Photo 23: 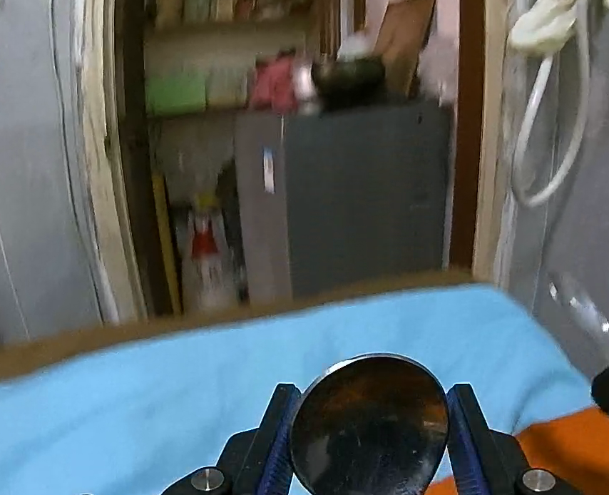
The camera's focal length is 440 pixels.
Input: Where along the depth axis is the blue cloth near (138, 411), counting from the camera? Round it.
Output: 0.22 metres
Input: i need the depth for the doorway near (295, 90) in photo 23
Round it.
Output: 1.42 metres
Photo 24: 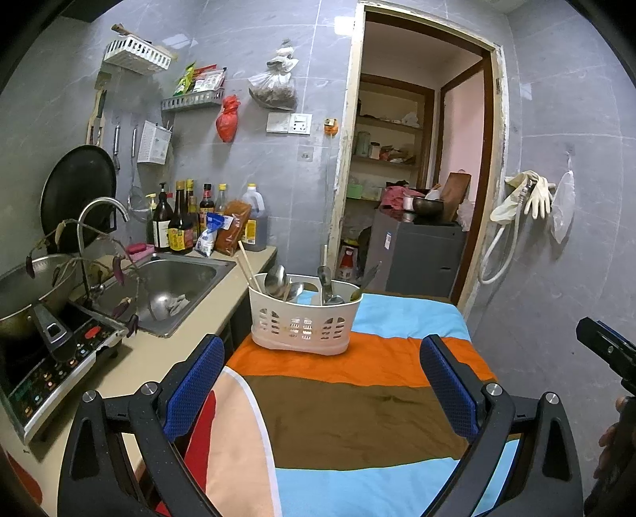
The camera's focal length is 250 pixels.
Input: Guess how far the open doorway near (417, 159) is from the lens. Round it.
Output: 2.01 metres
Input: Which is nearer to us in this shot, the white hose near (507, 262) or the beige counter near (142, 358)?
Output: The beige counter
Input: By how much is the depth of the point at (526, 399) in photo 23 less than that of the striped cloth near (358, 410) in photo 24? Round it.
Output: 0.09 metres
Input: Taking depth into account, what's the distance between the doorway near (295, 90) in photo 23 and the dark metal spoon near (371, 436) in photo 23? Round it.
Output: 1.44 metres
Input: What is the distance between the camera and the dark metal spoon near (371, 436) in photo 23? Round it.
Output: 0.10 metres
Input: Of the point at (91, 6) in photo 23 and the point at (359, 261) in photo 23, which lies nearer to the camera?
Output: The point at (91, 6) in photo 23
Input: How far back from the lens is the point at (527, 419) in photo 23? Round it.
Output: 0.22 metres
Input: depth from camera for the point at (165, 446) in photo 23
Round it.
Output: 0.21 metres
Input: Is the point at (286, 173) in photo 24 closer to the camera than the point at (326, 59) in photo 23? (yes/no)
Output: Yes
